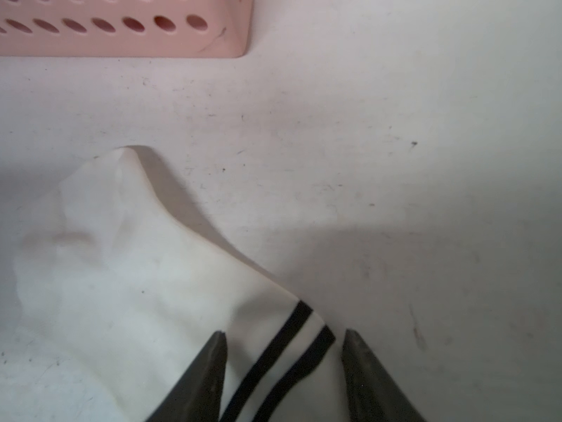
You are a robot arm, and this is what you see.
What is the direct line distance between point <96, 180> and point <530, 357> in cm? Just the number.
20.0

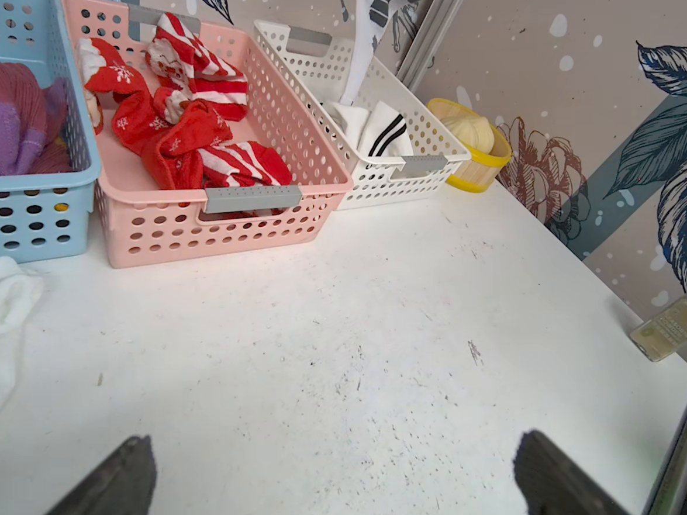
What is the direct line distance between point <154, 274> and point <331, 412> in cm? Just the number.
17.5

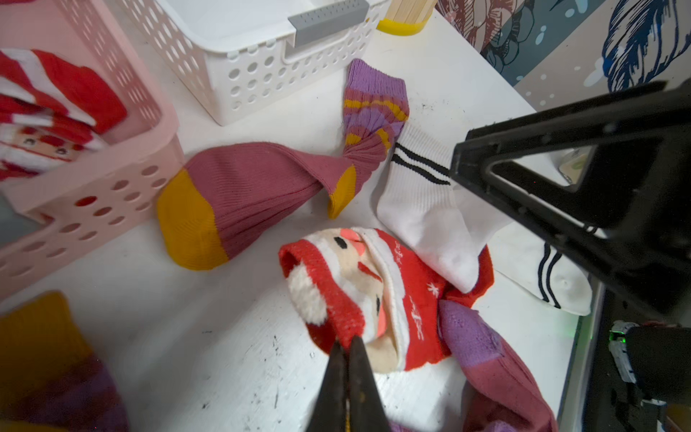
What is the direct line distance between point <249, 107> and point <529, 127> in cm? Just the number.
20.4

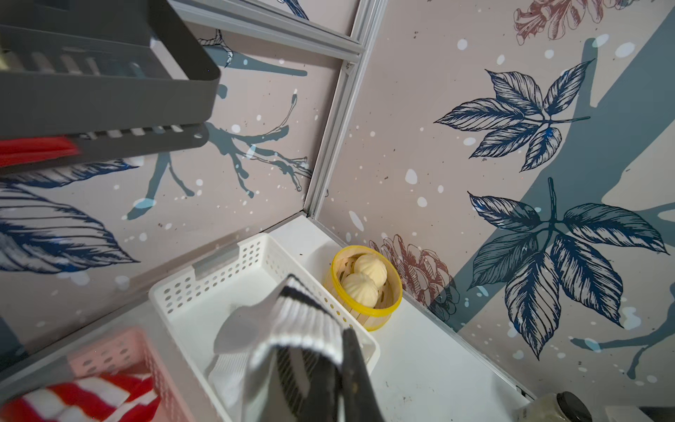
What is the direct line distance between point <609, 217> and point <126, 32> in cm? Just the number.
68.5

